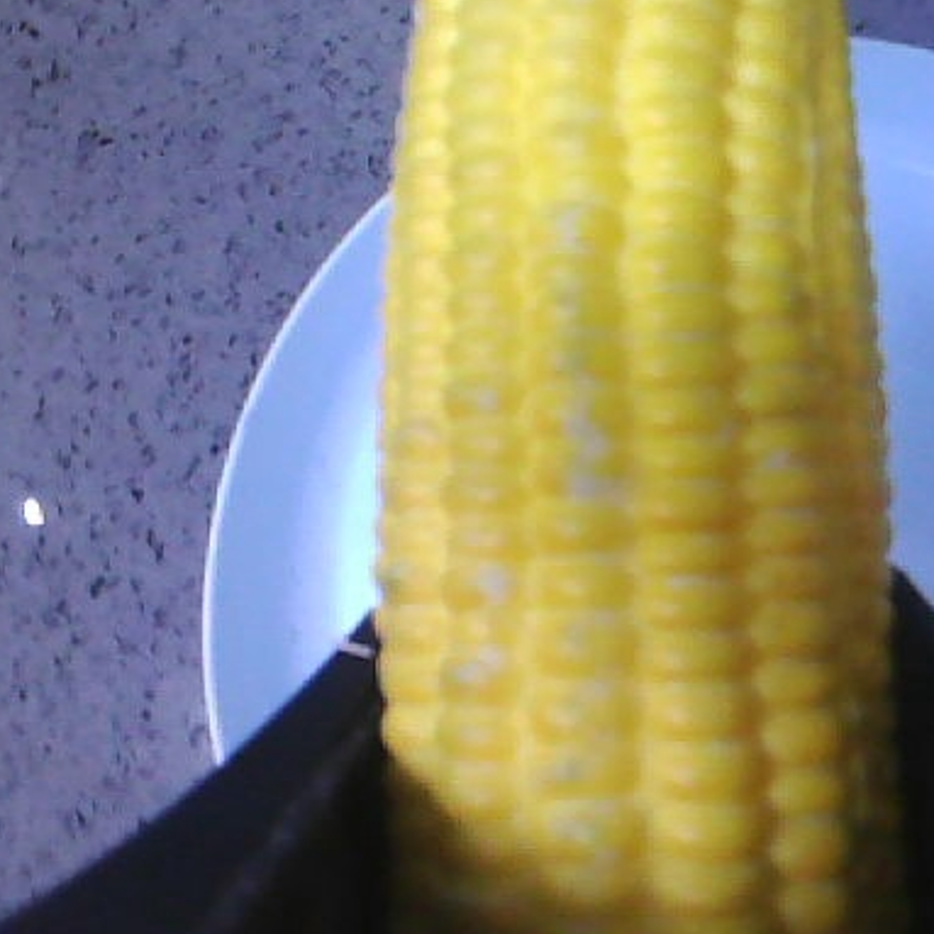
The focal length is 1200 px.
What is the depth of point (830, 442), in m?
0.088
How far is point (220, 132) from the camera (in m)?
0.248
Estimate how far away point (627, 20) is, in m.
0.090
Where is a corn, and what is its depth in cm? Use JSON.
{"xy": [630, 620], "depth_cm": 7.9}
